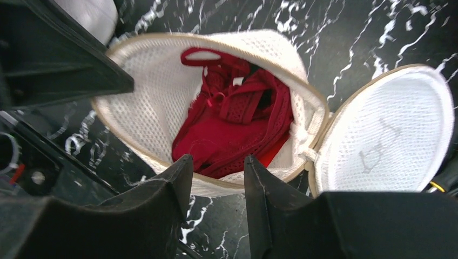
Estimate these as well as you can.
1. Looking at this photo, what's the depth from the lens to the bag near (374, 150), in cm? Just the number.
24.6
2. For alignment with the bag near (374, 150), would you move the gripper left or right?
right
